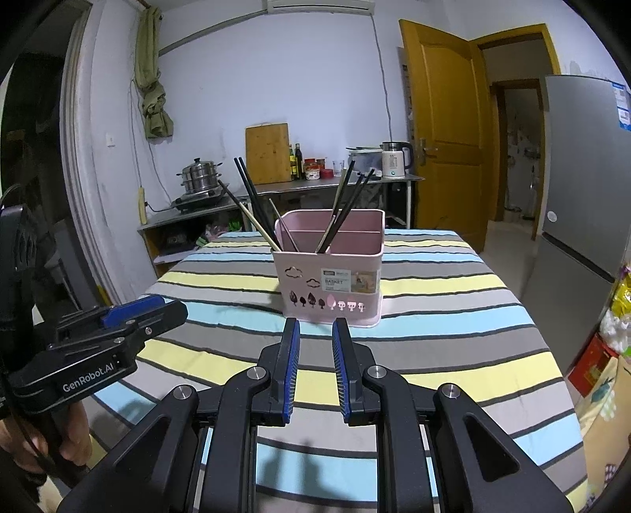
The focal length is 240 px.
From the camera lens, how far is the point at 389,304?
14.10 inches

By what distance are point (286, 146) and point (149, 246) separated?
3.754 feet

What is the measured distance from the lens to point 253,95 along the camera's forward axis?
4.629 ft

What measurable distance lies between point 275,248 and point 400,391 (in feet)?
0.870

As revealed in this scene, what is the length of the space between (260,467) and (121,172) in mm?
1574

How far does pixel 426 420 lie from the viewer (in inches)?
2.48

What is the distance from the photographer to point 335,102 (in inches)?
59.37

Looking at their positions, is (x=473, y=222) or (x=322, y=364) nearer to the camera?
(x=322, y=364)

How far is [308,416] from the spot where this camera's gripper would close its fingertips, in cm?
14.4

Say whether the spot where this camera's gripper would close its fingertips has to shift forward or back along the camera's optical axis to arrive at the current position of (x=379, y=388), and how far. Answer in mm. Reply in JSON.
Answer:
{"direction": "back", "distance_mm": 59}

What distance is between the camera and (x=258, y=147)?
1.555 m

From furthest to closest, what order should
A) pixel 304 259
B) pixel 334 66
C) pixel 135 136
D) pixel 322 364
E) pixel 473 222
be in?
pixel 473 222
pixel 334 66
pixel 135 136
pixel 304 259
pixel 322 364

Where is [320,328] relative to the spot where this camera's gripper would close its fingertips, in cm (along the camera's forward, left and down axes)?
(20.0, -0.7, 5.2)

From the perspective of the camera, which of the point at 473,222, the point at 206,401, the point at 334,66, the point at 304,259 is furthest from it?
the point at 473,222

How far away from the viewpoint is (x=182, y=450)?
45 millimetres

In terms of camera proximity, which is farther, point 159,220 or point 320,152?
point 320,152

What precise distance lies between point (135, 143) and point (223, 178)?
2.424 feet

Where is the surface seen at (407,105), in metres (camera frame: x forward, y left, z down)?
(1.556, -0.761, -1.293)

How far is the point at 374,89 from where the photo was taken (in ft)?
4.850

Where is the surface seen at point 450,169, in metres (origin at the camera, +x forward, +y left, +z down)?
(1.486, -1.007, -0.706)

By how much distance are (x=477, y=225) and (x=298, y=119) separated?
170.4cm

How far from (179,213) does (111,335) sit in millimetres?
1448

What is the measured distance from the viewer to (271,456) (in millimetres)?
173

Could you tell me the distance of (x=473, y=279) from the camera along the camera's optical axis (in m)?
0.373

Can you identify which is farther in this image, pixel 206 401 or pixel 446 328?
pixel 446 328

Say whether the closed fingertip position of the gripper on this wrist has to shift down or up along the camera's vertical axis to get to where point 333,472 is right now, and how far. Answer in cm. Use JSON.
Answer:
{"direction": "down", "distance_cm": 14.6}

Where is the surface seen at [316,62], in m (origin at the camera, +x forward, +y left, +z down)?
(1.344, -0.023, -1.506)
